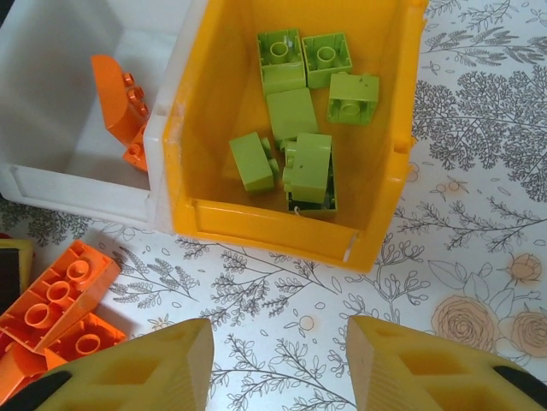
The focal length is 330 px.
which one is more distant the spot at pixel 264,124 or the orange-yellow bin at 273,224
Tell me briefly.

The spot at pixel 264,124, by depth.

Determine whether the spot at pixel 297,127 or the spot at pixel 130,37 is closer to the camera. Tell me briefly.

The spot at pixel 297,127 is nearer.

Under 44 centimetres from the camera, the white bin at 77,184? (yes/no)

yes

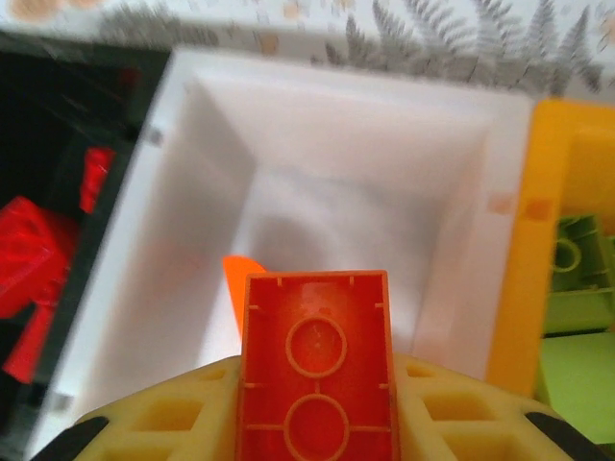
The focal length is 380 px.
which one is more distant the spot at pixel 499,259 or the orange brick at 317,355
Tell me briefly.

The spot at pixel 499,259, by depth.

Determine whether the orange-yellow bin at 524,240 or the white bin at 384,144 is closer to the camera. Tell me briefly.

The orange-yellow bin is nearer.

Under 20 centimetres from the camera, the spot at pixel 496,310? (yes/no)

yes

